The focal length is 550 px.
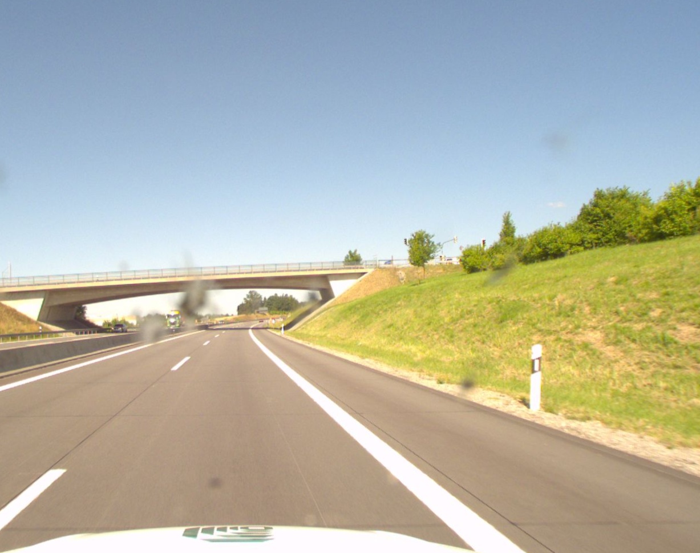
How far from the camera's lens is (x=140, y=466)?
5.33 meters

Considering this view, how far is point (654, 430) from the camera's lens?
8306mm

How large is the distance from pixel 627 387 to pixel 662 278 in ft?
21.0

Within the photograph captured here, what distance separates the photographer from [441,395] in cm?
1122

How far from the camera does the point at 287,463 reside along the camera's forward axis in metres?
5.73

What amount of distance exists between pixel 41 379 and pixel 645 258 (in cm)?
2055

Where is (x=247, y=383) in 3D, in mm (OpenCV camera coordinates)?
(-2496, 2516, 12857)

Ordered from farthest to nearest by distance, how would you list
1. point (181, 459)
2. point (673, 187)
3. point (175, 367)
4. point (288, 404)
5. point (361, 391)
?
point (673, 187) > point (175, 367) > point (361, 391) > point (288, 404) > point (181, 459)

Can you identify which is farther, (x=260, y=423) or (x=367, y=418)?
(x=367, y=418)

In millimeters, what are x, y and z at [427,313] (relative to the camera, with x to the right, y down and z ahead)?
(4115, 2239, 35006)

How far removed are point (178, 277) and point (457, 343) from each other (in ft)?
193

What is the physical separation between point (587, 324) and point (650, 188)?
65.3 feet

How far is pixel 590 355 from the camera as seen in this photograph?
54.7ft

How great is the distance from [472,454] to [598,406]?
489cm

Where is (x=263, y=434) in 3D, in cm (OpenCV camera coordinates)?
(-116, 203, 707)

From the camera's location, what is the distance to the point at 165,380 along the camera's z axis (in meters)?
13.3

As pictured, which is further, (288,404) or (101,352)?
(101,352)

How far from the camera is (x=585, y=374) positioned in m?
15.5

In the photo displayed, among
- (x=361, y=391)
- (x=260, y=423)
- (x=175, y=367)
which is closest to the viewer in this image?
(x=260, y=423)

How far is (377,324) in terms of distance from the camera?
41.8 meters

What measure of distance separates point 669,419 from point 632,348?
7208 millimetres

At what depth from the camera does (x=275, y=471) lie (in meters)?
5.30

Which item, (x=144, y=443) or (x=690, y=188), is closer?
(x=144, y=443)
